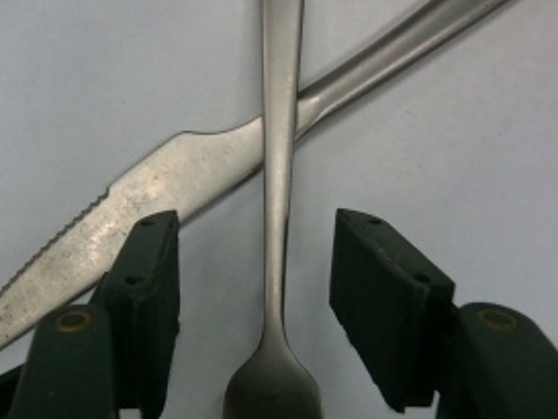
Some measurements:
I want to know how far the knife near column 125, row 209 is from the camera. The depth is 11.5 centimetres.
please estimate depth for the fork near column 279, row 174 The fork near column 279, row 174 sits about 12.1 centimetres away.
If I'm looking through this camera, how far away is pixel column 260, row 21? Looks like 12.5 centimetres.
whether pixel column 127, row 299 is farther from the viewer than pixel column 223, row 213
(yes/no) no
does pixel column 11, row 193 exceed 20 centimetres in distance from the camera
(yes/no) no
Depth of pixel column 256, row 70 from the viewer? 12.5 centimetres, roughly.
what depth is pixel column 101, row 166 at Somewhere near 11.6 centimetres.
